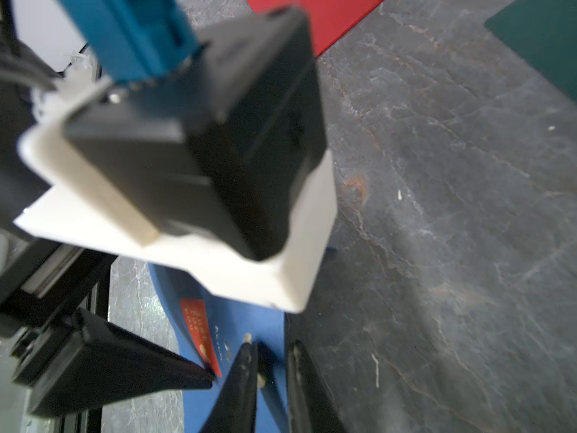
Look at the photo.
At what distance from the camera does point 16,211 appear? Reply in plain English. The range from the camera to point 16,211 is 84 mm.
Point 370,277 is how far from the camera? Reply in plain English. From the look of it, point 370,277 is 145 mm from the camera.
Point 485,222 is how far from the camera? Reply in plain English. The camera sees point 485,222 at a depth of 130 mm.
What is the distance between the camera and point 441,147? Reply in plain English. In camera coordinates, point 441,147 has a depth of 147 mm.
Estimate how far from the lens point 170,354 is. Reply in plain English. The scene depth at point 170,354 is 112 mm.
